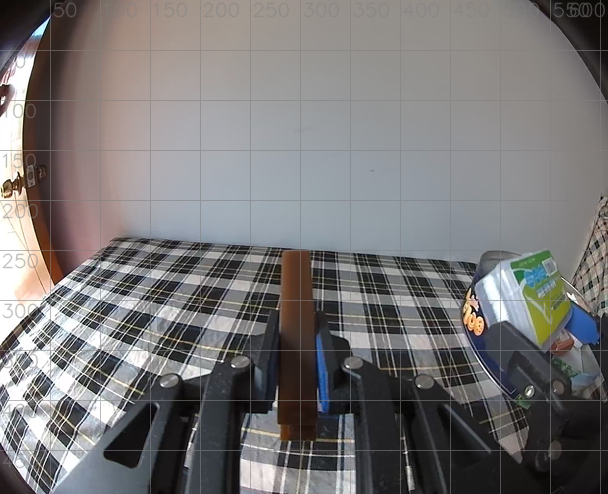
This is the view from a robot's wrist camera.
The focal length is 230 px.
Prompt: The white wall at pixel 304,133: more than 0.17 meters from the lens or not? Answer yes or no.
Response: yes

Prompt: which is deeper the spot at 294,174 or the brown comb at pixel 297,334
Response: the spot at 294,174

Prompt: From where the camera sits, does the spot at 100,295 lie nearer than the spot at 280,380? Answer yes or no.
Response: no

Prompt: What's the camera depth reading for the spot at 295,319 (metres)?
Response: 0.105 meters

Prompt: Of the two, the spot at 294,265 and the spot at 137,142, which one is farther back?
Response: the spot at 137,142

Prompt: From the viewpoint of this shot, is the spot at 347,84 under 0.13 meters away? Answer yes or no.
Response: no

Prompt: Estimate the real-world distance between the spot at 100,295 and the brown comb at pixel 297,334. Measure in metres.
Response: 0.314 meters

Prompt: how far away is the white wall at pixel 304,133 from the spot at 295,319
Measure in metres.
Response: 0.292 meters

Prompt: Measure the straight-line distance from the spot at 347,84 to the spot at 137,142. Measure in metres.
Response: 0.382 meters

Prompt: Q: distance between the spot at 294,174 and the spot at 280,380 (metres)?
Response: 0.306 meters

